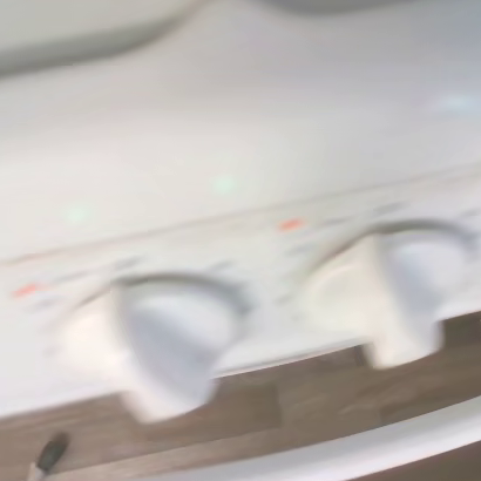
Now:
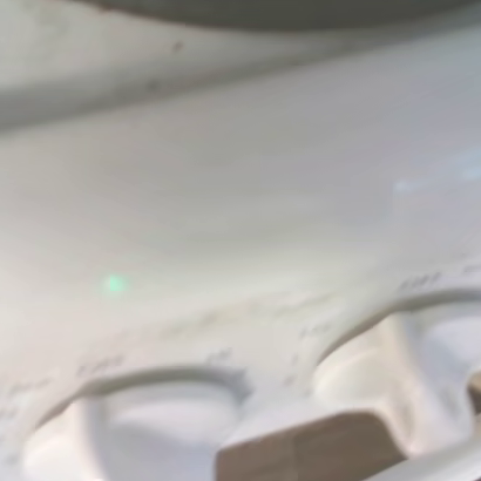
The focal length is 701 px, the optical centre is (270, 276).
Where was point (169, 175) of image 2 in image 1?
[475, 40]
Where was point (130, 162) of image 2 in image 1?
[448, 30]
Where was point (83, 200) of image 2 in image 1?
[413, 57]
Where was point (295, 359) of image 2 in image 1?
out of view
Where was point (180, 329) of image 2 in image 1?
[447, 179]
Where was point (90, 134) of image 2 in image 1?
[419, 9]
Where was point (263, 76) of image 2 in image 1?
out of view
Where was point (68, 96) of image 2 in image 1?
out of view
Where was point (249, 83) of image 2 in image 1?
out of view
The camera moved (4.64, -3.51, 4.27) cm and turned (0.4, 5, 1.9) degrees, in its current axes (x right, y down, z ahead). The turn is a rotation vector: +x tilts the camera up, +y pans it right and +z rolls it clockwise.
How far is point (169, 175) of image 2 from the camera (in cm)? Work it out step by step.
Match in image 1: (475, 40)
Lens distortion: small
Without the rotation = (475, 40) rotated by (-0.4, -5, -1.9) degrees = (402, 45)
Shift in x = 402 - 169 = 233 px
Pixels from centre = 402 - 270 = 132 px
Depth = (focal length * move right - pixels from centre * move ahead) / shift = (701 * 4.64 - 132 * 4.27) / 233 = (3252.64 - 563.64) / 233 = 2689 / 233 = 11.5 cm
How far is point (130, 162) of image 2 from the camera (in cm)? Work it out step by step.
Match in image 1: (448, 30)
Lens distortion: small
Without the rotation = (448, 30) rotated by (-0.4, -5, -1.9) degrees = (376, 35)
Shift in x = 376 - 130 = 246 px
Pixels from centre = 376 - 270 = 106 px
Depth = (focal length * move right - pixels from centre * move ahead) / shift = (701 * 4.64 - 106 * 4.27) / 246 = (3252.64 - 452.62) / 246 = 2800.02 / 246 = 11.4 cm
